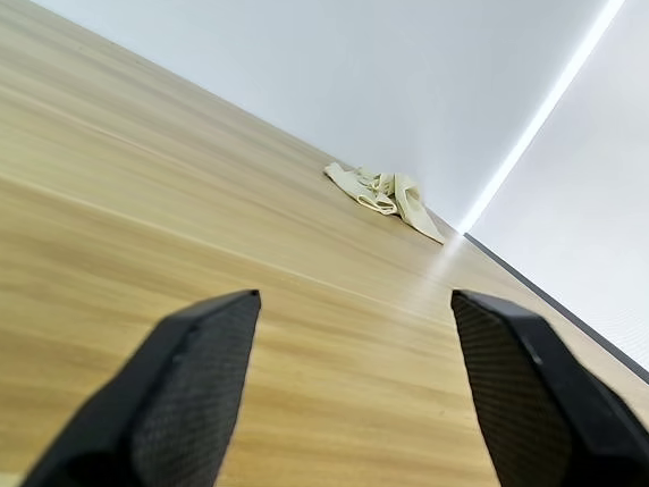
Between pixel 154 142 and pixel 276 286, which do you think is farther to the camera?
pixel 154 142

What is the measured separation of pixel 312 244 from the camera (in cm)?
33.3

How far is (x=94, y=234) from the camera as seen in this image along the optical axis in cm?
18.9

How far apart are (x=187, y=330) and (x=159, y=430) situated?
0.060ft

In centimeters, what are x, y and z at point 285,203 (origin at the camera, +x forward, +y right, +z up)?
(40.1, -4.5, 4.5)

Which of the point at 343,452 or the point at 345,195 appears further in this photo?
the point at 345,195

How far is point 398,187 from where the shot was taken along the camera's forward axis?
2.289 feet

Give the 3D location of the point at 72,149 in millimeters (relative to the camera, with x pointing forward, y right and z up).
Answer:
(256, -183, 68)

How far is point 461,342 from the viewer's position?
0.307ft

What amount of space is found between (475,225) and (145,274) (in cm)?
87.8

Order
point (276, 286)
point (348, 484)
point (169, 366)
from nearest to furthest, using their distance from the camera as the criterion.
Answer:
point (169, 366) < point (348, 484) < point (276, 286)

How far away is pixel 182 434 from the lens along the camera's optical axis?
0.190 ft

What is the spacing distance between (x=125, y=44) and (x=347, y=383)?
66.4 centimetres

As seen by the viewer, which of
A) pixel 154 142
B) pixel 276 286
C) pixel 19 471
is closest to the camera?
pixel 19 471

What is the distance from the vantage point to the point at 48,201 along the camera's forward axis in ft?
0.632

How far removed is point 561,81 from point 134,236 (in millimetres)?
984

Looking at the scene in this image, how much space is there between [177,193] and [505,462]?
276mm

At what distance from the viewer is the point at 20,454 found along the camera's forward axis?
0.325ft

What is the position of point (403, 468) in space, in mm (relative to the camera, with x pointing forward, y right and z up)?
(158, 38, -108)

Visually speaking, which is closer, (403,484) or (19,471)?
(19,471)

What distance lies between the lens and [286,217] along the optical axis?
358mm

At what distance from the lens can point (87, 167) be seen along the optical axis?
24.5 cm

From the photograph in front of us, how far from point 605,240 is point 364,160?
521 millimetres
